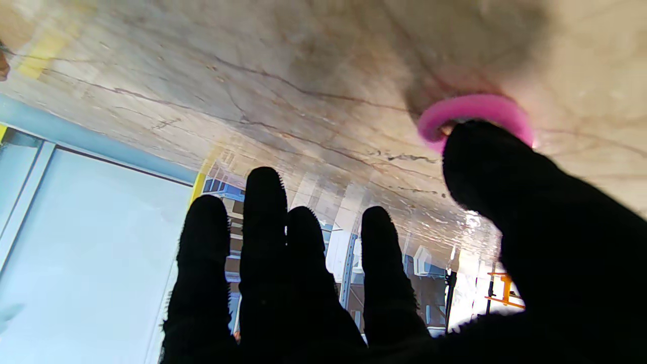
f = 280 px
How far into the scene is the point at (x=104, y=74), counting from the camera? ~5.7 in
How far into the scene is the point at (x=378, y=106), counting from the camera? ~4.0 in
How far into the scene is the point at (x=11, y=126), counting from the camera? ~11.0 in
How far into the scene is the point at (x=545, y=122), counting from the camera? ~3.3 in
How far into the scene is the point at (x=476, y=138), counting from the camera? ~3.1 in
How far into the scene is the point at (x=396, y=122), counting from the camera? ~4.3 in
